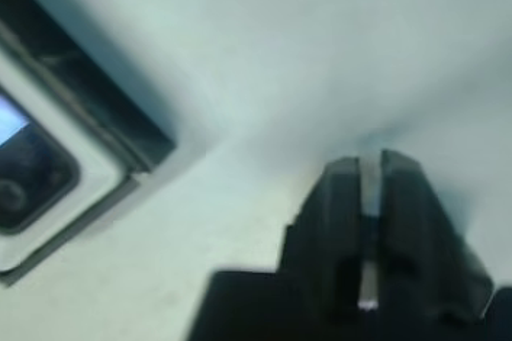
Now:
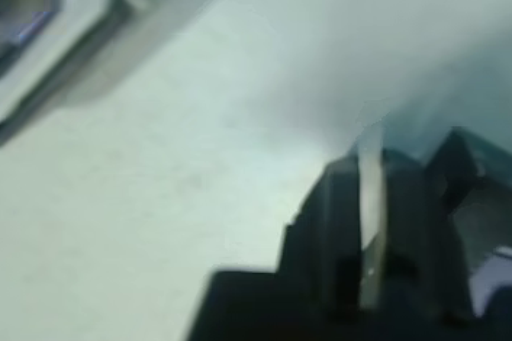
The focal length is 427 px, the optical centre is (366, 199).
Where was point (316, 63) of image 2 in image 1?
[283, 202]
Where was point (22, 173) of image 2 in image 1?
[17, 299]
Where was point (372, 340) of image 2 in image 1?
on the gripper
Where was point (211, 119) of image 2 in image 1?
[192, 248]
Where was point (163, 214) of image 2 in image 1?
[144, 329]
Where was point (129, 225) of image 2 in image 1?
out of view
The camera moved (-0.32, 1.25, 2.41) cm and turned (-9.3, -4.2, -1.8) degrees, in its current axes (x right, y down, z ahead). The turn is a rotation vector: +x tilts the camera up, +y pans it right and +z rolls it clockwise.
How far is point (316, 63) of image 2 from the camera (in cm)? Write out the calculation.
Match in image 1: (283, 202)
Lens distortion: small
Corrected for the turn = (283, 202) rotated by (9.3, 4.2, 1.8) degrees = (315, 130)
Disparity in y = 130 - 63 = 67 px
Pixels from centre = 130 - 199 = -69 px
Depth = (focal length * move down - pixels from centre * move ahead) / disparity = (427 * 1.25 - (-69) * 2.41) / 67 = (533.75 - (-166.29)) / 67 = 700.04 / 67 = 10.4 cm
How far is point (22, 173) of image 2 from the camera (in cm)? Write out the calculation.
Match in image 1: (17, 299)
Lens distortion: small
Corrected for the turn = (17, 299) rotated by (9.3, 4.2, 1.8) degrees = (71, 215)
Disparity in x = 71 - 22 = 49 px
Pixels from centre = 71 - 366 = -295 px
Depth = (focal length * move right - pixels from centre * move ahead) / disparity = (427 * (-0.32) - (-295) * 2.41) / 49 = (-136.64 - (-710.95)) / 49 = 574.31 / 49 = 11.7 cm
